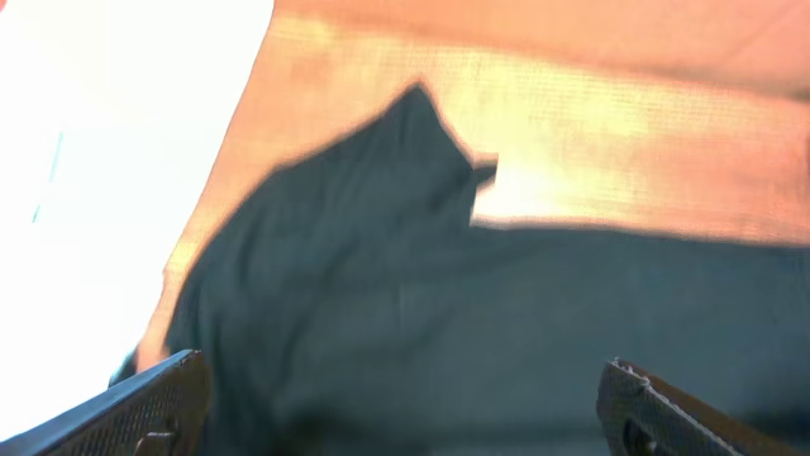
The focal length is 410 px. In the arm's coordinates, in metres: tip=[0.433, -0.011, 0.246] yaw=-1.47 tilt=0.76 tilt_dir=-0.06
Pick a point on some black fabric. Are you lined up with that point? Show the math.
Black fabric: at (406, 333)
Spot straight below the gripper: (356, 359)
Error right in the image ~ 0.041 m
Error up in the image ~ 0.021 m
Image right, in the arm's axes = (cos(yaw), sin(yaw)) = (cos(-1.47), sin(-1.47)) = (0.101, -0.995)
Image up, in the arm's axes = (-sin(yaw), cos(yaw)) = (0.995, 0.101)
Move = error right * image right + error up * image up = 0.041 * (0.101, -0.995) + 0.021 * (0.995, 0.101) = (0.025, -0.039) m
Goal = tip + move = (0.433, -0.011) + (0.025, -0.039) = (0.458, -0.050) m
Length of the move = sqrt(0.025**2 + (-0.039)**2) = 0.046 m
Lined up (within 0.02 m)? 0.046 >= 0.02, so no
